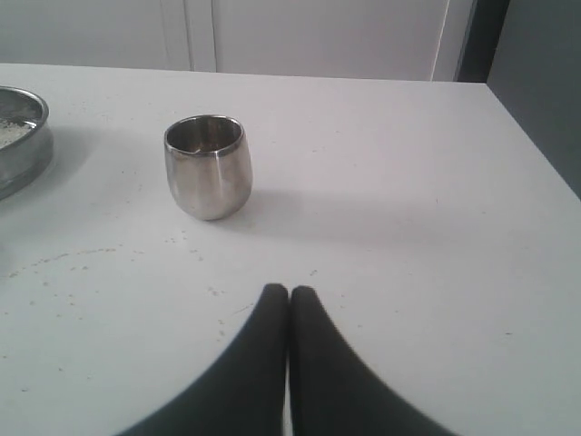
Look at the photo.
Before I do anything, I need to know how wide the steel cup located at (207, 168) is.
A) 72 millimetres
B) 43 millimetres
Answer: A
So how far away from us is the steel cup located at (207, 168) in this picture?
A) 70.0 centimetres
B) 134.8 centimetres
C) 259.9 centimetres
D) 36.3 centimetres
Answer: D
